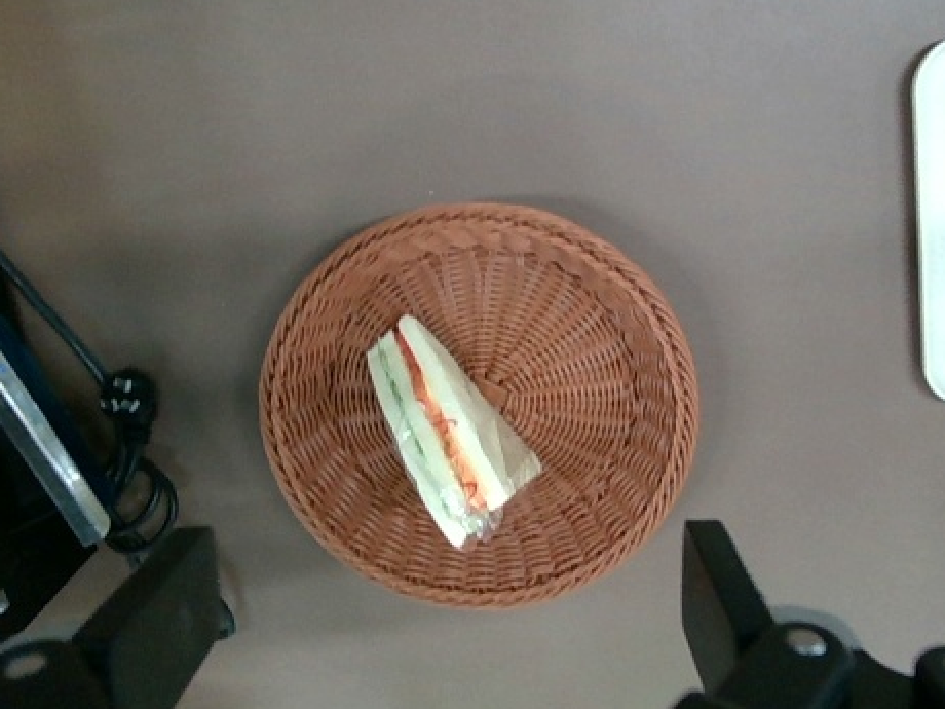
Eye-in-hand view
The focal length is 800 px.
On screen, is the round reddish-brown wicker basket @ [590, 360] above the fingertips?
yes
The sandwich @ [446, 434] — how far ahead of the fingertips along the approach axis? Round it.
13in
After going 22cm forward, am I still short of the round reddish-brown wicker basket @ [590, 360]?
yes
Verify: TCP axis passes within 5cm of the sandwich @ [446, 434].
no
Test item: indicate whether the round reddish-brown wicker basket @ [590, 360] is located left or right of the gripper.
right
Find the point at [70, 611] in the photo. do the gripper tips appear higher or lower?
higher
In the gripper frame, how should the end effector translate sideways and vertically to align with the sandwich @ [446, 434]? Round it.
left: 2in; down: 4in
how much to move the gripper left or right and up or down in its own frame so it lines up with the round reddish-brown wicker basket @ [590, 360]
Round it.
right: 2in; down: 3in
